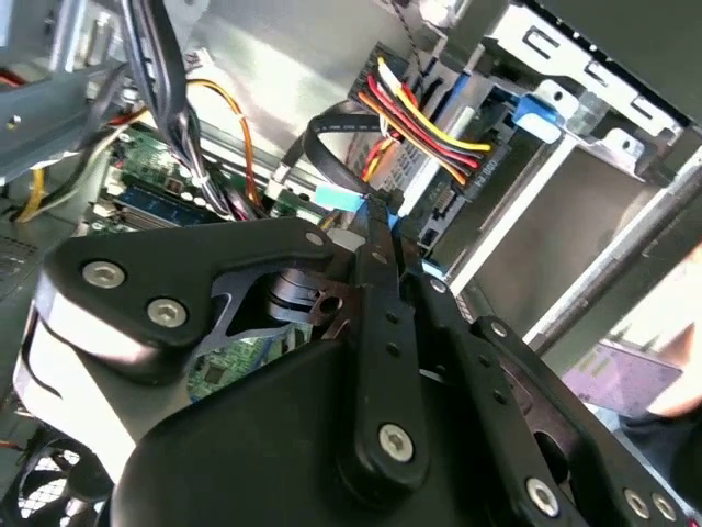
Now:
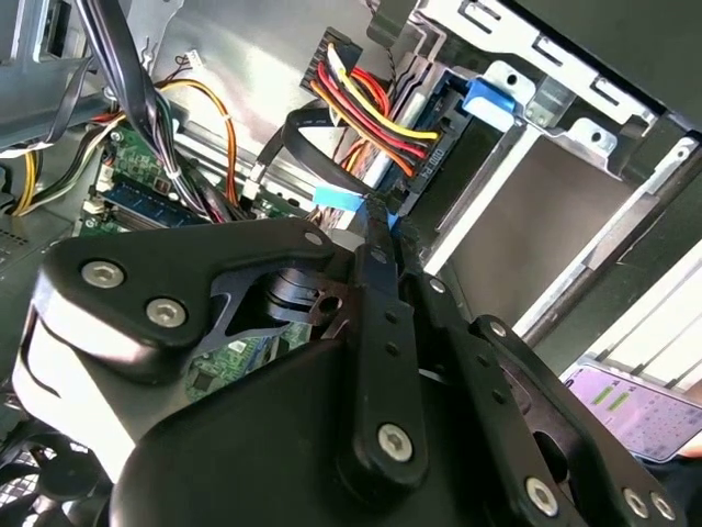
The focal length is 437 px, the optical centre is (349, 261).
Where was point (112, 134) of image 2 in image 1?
[121, 135]
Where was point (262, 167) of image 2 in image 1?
[287, 169]
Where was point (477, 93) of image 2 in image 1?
[528, 109]
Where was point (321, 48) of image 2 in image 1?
[371, 62]
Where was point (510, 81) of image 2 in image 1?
[556, 97]
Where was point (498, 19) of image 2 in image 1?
[557, 46]
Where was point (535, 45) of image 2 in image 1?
[587, 69]
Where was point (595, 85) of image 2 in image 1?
[634, 102]
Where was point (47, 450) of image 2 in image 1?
[66, 454]
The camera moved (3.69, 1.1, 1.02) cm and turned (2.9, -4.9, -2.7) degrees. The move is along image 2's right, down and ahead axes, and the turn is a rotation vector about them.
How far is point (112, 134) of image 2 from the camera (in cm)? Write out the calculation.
Same point in image 1: (121, 135)
Lens distortion: small
Corrected for the turn = (121, 135) rotated by (-2.9, 4.9, 2.7) degrees = (175, 154)
Shift in x = 175 − 112 = 63 px
Pixels from centre = 175 − 349 = -174 px
Depth = (focal length × move right − pixels from centre × move ahead) ÷ shift = (437 × 3.69 − (-174) × 1.02) ÷ 63 = (1612.53 − (-177.48)) ÷ 63 = 1790.01 ÷ 63 = 28.4 cm
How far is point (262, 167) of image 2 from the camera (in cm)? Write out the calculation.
Same point in image 1: (287, 169)
Lens distortion: small
Corrected for the turn = (287, 169) rotated by (-2.9, 4.9, 2.7) degrees = (329, 191)
Shift in x = 329 − 262 = 67 px
Pixels from centre = 329 − 349 = -20 px
Depth = (focal length × move right − pixels from centre × move ahead) ÷ shift = (437 × 3.69 − (-20) × 1.02) ÷ 67 = (1612.53 − (-20.4)) ÷ 67 = 1632.93 ÷ 67 = 24.4 cm
